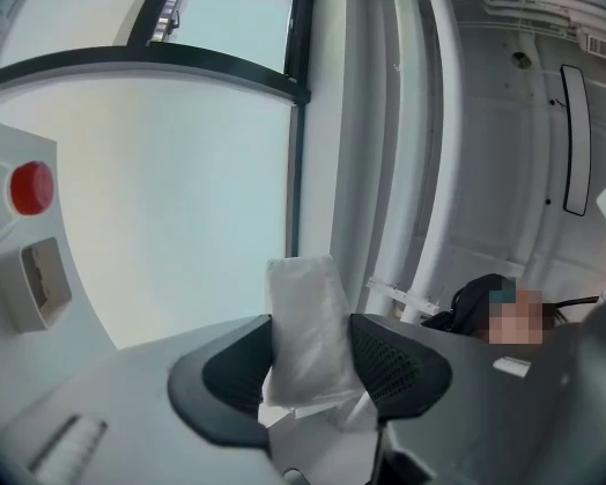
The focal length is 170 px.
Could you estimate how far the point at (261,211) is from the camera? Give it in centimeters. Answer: 99.4 centimeters
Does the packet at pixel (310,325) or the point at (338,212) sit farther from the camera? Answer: the point at (338,212)
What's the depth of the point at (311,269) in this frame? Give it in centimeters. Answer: 10.7 centimeters
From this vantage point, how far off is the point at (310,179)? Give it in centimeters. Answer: 96.3 centimeters
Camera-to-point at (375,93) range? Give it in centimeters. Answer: 75.0 centimeters
